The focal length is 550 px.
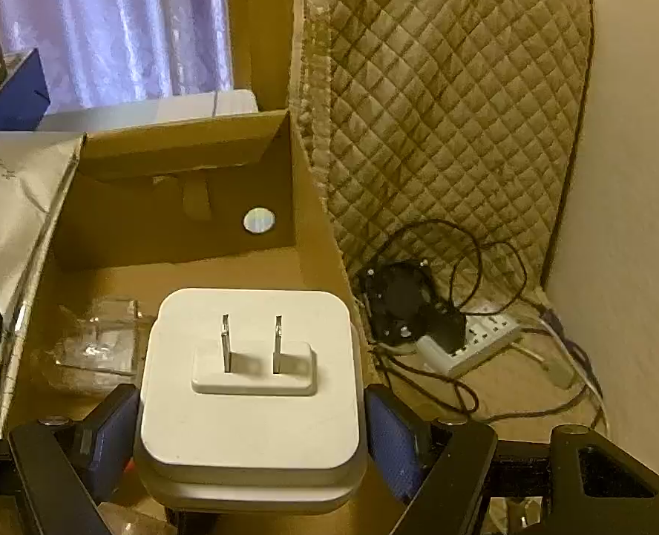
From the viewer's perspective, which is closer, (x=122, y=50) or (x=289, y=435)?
(x=289, y=435)

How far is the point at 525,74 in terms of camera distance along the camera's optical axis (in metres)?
0.698

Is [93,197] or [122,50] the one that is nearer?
[93,197]

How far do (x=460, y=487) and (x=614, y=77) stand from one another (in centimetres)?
75.7

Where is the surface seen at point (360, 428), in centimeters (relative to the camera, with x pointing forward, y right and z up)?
(12.6, 0.8, -3.7)

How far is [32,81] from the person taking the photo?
629mm

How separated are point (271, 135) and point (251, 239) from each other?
100 millimetres

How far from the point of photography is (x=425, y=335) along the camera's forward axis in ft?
2.620

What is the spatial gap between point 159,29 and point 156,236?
1.181 m

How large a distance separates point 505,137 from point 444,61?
14.8cm

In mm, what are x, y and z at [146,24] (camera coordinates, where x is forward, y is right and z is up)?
(1366, -485, 671)

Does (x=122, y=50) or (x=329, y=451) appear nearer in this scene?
(x=329, y=451)

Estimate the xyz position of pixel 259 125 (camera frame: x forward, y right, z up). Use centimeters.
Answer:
(39.1, -4.9, 10.2)

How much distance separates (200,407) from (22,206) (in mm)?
90

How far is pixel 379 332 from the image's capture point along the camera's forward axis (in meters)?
0.822

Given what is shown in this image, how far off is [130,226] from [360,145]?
0.369 metres

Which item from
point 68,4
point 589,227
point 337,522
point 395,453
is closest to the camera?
point 395,453

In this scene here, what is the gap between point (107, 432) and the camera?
0.339 ft

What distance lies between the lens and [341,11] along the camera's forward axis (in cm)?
60.7

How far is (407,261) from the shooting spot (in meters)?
0.844

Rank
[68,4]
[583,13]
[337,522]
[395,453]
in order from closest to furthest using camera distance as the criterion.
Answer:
[395,453]
[337,522]
[583,13]
[68,4]

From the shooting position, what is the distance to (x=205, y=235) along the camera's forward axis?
17.65 inches

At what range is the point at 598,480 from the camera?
3.13 inches
